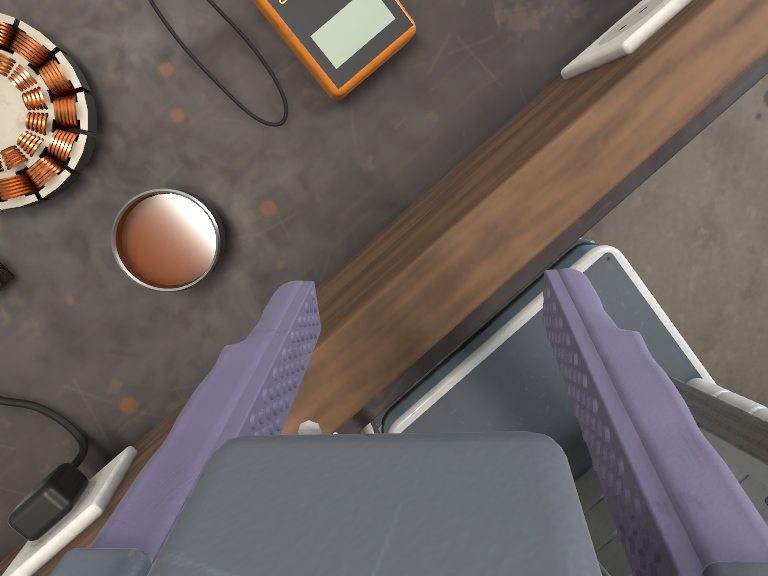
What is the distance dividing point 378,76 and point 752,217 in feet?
3.99

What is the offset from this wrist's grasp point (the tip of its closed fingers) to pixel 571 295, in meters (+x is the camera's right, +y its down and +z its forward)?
(0.034, -0.002, -0.025)

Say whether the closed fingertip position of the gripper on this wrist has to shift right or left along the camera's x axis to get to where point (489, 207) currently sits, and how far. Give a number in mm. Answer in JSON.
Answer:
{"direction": "right", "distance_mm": 44}

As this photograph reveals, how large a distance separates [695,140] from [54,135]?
1.28 meters

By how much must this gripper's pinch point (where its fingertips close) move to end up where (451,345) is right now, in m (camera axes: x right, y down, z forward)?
(0.045, 0.046, 0.321)

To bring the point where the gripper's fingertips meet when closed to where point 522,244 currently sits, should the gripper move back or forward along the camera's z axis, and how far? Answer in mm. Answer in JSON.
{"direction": "forward", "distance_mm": 148}

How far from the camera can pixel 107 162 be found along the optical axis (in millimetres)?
421

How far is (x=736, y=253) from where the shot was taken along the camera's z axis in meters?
1.32

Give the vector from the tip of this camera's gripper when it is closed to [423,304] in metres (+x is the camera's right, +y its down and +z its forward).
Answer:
(0.009, 0.005, 0.144)

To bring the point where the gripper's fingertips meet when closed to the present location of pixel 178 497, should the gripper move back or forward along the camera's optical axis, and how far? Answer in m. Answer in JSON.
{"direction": "back", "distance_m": 0.079}

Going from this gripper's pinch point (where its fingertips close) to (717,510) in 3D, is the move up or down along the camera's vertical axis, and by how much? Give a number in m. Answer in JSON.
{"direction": "down", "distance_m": 0.027}

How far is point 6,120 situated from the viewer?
0.38 meters

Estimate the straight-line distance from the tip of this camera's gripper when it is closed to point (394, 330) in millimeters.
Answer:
145

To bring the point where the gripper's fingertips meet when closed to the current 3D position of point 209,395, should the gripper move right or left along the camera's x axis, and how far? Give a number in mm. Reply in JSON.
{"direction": "left", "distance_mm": 49}

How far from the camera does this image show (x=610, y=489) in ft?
0.33

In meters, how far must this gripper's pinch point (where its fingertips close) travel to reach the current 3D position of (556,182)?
0.18

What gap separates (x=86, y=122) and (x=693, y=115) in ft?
1.27

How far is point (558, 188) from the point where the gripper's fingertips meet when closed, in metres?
0.18

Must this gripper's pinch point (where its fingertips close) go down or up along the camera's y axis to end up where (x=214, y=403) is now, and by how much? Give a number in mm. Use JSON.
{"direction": "down", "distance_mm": 19}

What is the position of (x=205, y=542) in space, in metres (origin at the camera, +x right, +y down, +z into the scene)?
(-0.013, 0.018, 0.041)
